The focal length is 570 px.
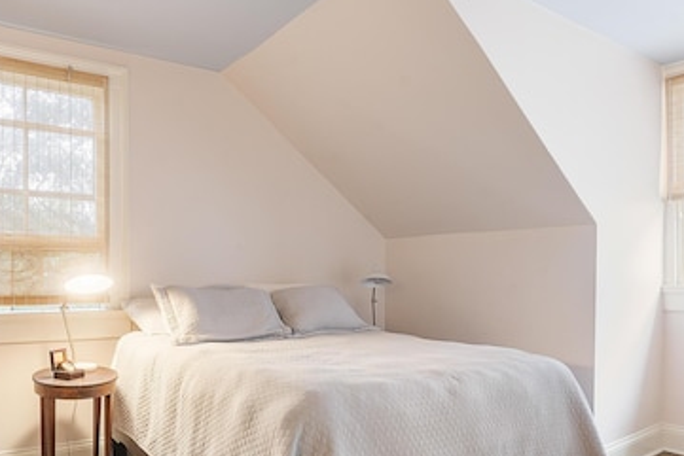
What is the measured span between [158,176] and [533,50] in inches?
85.7

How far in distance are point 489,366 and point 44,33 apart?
287 centimetres

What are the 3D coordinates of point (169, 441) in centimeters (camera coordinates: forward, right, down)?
(218, -70, 87)

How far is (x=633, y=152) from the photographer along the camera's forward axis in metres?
3.65

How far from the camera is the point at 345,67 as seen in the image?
10.7ft

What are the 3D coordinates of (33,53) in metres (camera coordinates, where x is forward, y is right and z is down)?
(3.11, -1.68, -0.93)

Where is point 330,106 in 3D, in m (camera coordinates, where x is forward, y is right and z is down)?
(3.59, -0.08, -0.72)

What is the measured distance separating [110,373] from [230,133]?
1.80 metres

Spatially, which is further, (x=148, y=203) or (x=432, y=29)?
(x=148, y=203)

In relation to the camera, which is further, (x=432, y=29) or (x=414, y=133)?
(x=414, y=133)

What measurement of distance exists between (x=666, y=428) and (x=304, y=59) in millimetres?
3210

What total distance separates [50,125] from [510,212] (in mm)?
2685

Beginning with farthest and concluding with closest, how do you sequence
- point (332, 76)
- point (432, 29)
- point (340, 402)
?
point (332, 76), point (432, 29), point (340, 402)

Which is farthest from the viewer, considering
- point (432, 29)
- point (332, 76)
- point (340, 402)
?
point (332, 76)

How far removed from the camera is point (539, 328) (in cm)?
340

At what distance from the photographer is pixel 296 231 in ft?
13.2

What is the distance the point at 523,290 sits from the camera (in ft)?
11.5

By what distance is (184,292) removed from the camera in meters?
3.00

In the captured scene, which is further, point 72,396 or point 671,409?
point 671,409

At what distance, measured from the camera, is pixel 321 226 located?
416cm

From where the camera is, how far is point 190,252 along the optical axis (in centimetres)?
353

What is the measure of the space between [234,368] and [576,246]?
2.15 metres

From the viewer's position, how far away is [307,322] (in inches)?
129
